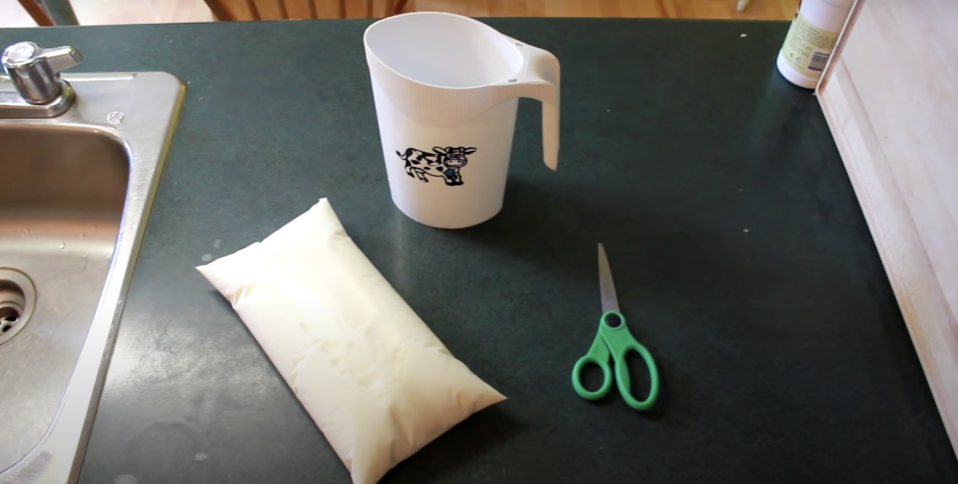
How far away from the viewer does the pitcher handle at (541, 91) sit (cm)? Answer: 88.0 cm
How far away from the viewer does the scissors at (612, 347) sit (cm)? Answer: 91.9 cm
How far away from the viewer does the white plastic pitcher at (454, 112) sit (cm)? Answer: 87.8 cm
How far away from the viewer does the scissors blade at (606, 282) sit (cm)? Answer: 97.3 cm
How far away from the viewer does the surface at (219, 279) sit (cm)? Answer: 94.5 cm
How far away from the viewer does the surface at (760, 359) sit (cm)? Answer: 92.7 cm
